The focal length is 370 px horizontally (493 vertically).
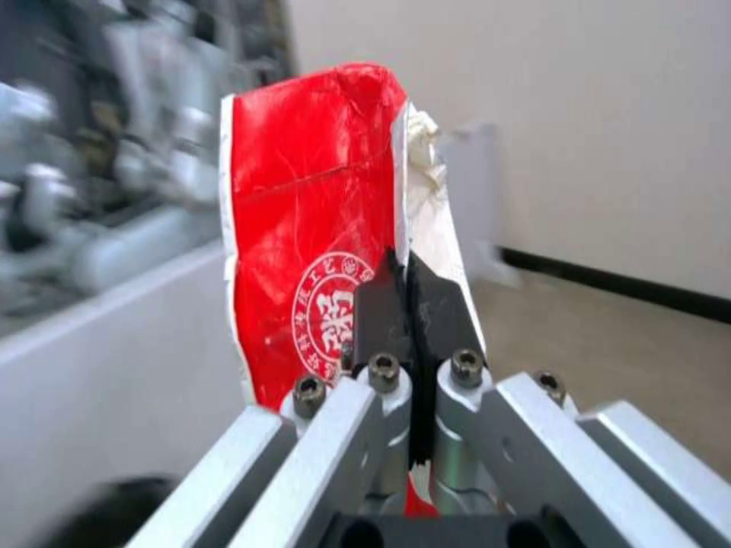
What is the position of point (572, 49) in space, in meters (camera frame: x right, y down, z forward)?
(0.547, -0.453, 0.984)

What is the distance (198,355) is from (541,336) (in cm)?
87.9

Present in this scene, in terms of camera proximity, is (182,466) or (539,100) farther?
(539,100)

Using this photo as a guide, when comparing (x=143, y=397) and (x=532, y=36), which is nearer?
(x=143, y=397)

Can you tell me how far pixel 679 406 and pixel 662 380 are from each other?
71 millimetres

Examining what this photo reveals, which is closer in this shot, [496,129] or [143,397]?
[143,397]

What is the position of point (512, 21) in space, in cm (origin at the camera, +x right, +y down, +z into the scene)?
(42.3, -55.7, 107.7)

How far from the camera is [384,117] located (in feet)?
0.496

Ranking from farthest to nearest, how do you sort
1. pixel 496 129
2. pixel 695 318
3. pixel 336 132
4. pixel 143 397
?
1. pixel 496 129
2. pixel 695 318
3. pixel 143 397
4. pixel 336 132

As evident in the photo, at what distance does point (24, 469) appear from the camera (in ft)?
1.921

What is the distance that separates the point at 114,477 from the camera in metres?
0.665

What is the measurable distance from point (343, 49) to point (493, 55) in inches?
29.98

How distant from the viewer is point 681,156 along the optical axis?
88.3cm

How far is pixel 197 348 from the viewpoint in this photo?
73.8 centimetres

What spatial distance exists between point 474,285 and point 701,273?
608mm

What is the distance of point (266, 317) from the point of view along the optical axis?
153 mm

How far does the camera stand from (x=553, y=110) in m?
1.072

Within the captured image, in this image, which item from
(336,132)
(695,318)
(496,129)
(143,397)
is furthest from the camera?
(496,129)

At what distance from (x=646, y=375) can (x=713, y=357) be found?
155 mm

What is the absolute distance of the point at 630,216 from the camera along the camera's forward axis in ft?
3.308

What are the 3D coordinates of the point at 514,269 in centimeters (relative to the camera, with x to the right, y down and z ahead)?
(53.5, -1.7, 134.8)

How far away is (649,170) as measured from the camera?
0.940 metres

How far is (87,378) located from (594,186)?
4.092 ft
